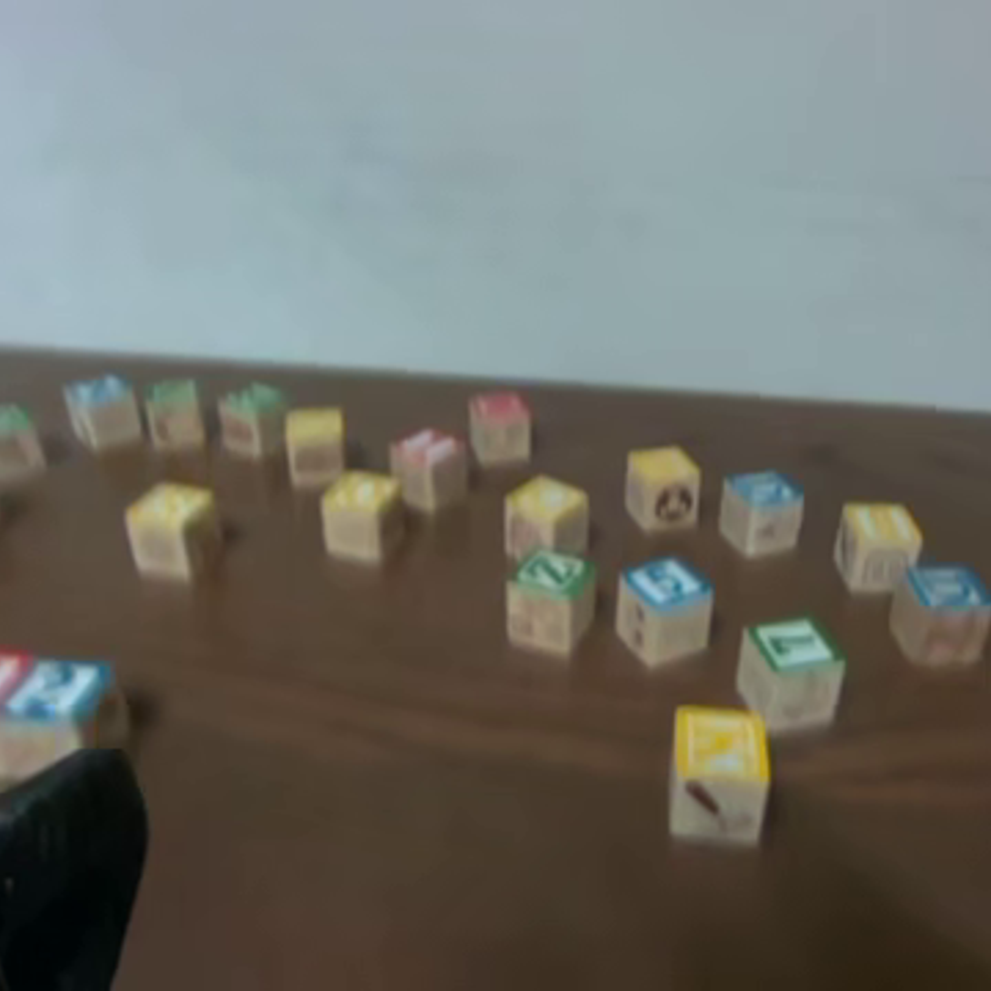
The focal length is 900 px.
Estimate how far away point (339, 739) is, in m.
0.331
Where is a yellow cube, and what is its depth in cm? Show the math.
Location: (719, 766)
Edge pixels: (715, 842), (725, 708)
Size in pixels = √((725 - 715)² + (842 - 708)²) = 134 px
Physical size ≈ 4.4 cm
Depth = focal length × physical size / size in pixels = 900 × 4.4 / 134 = 29.6 cm
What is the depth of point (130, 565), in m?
0.422
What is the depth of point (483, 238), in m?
0.591
